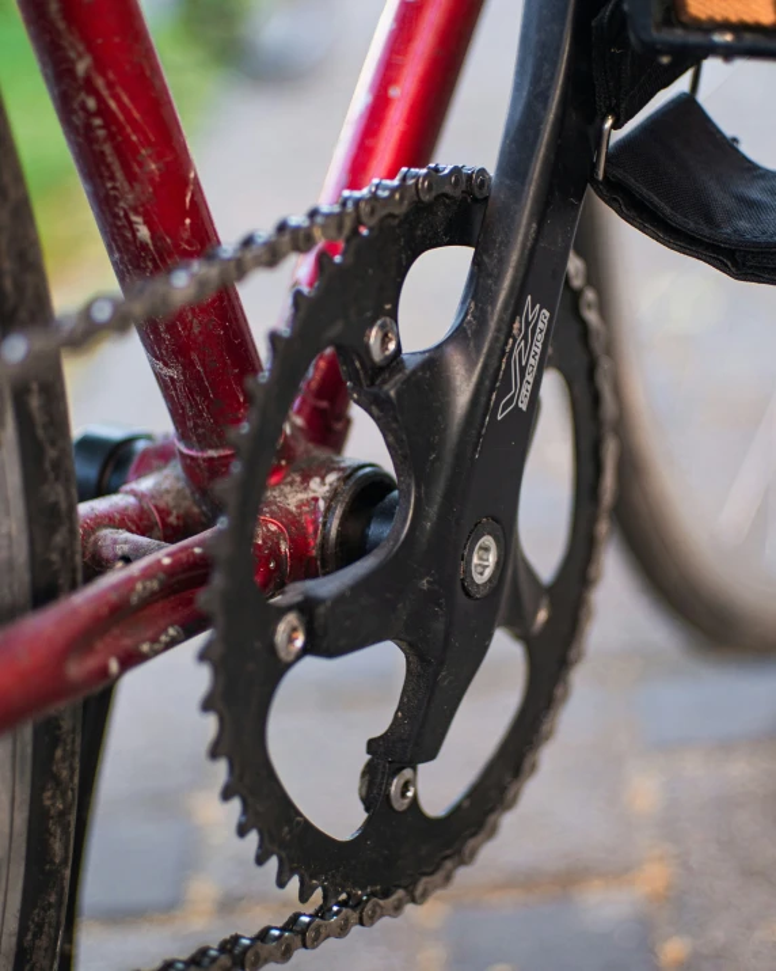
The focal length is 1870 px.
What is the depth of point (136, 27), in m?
0.495
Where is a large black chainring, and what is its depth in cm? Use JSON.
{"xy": [258, 617], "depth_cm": 47.3}
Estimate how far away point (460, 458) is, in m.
0.523
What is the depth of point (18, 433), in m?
0.463
